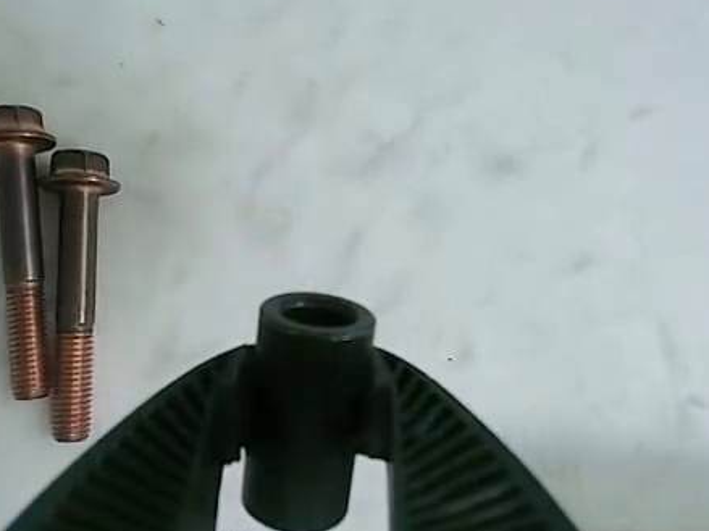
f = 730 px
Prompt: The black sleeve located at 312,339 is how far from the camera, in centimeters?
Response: Its depth is about 11.8 centimeters.

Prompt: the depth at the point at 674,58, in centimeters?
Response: It's about 28.5 centimeters away.

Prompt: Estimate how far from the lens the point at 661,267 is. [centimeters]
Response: It's about 26.4 centimeters away.

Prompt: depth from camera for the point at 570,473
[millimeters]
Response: It's roughly 238 millimeters from the lens.

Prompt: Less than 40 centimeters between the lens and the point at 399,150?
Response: yep

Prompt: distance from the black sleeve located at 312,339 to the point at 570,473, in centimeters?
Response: They're about 15.2 centimeters apart.

